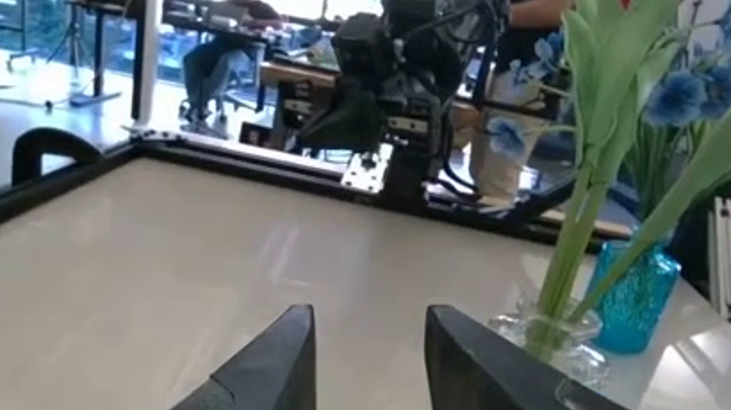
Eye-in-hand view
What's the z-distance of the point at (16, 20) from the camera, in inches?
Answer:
154.0in.
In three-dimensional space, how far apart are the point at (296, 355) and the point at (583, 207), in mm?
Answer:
209mm.
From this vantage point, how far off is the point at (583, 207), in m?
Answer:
0.261m.
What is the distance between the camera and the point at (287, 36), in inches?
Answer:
150.0in.
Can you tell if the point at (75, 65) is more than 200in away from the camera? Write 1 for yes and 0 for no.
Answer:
0
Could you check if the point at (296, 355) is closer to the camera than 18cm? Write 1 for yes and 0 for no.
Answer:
1
